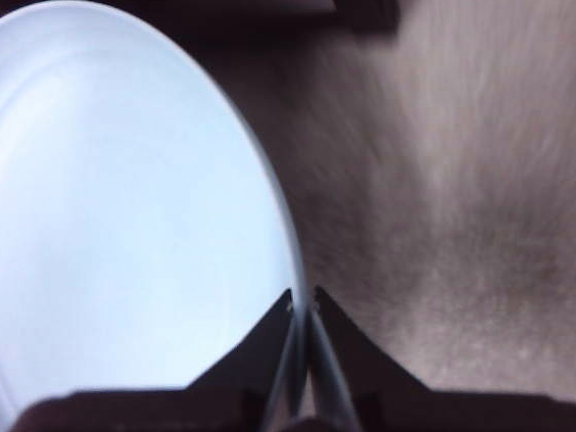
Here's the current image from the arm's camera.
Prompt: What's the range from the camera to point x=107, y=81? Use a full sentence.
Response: Along the camera's viewing axis, point x=107, y=81 is 17.4 cm out.

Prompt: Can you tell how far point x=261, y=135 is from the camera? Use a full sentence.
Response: Point x=261, y=135 appears at a camera distance of 20.2 cm.

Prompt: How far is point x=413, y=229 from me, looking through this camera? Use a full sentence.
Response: From the look of it, point x=413, y=229 is 16.9 cm from the camera.

